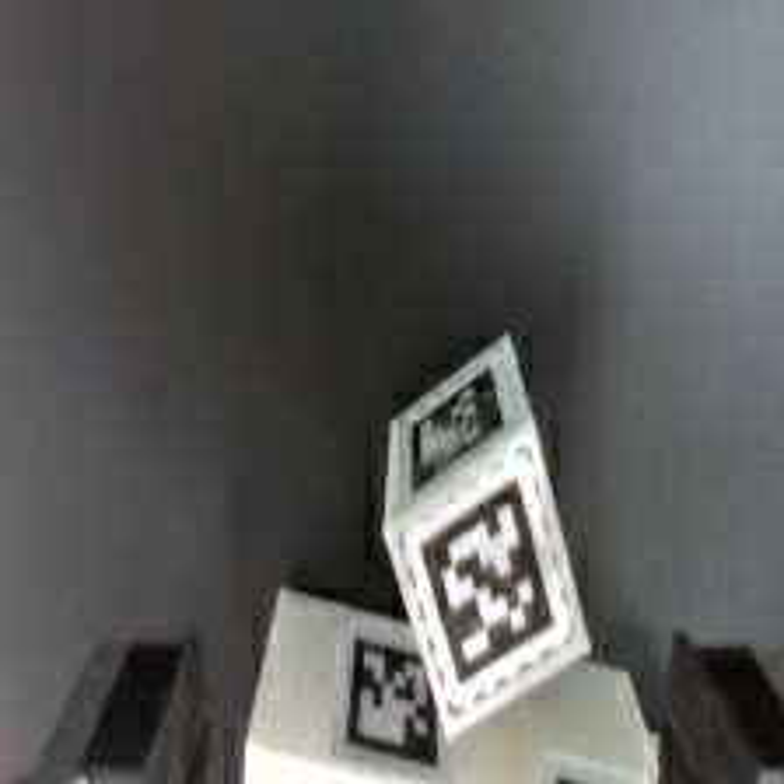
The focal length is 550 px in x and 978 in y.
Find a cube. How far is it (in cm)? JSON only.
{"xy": [470, 526], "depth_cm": 10.4}
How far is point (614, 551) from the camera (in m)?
0.137
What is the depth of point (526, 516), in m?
0.103
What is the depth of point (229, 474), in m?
0.136
